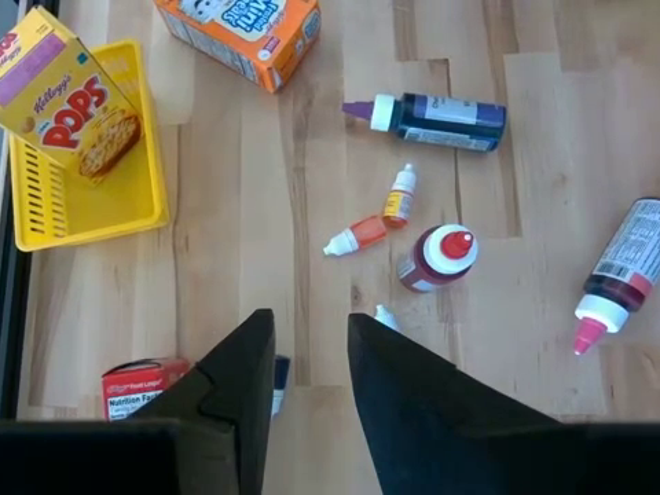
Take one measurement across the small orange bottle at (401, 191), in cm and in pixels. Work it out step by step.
True size ≈ 5.3 cm
Edge pixels: (393, 227), (409, 163)
Size in pixels = √((409 − 393)² + (227 − 163)²) = 66 px
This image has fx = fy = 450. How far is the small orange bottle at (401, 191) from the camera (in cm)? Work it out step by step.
Depth = focal length × true size / size in pixels = 450 × 5.3 / 66 = 36.1 cm
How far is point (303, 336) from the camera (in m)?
0.34
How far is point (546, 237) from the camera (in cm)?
33.6
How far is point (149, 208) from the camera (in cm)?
37.7
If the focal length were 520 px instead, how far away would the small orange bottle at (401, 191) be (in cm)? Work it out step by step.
Depth = focal length × true size / size in pixels = 520 × 5.3 / 66 = 41.8 cm
